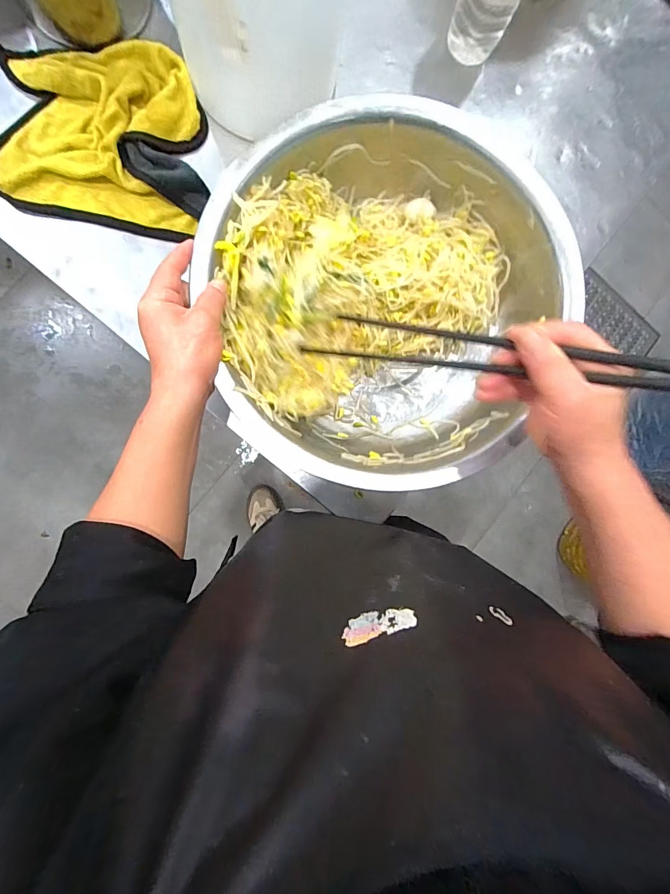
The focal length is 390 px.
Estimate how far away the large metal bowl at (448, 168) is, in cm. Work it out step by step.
Endpoints: (189, 293), (584, 293)
Real span ~ 40.1 cm
Apparent span = 584 - 189 = 395 px
Depth = focal length * real span / apparent span = 390 * 40.1 / 395 = 39.6 cm
